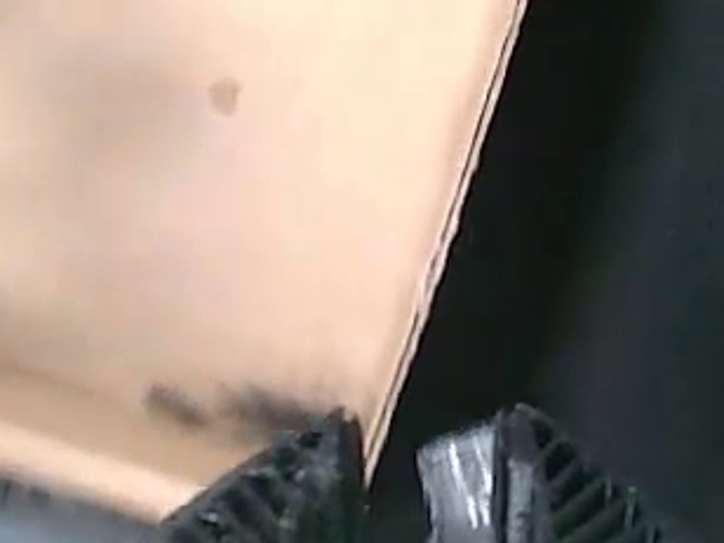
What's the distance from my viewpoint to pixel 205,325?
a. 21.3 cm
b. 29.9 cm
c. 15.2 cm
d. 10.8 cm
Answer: a.
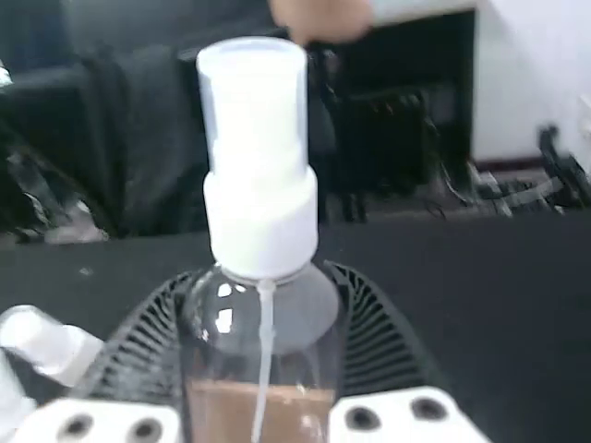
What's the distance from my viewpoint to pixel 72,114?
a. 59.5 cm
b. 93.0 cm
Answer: a.
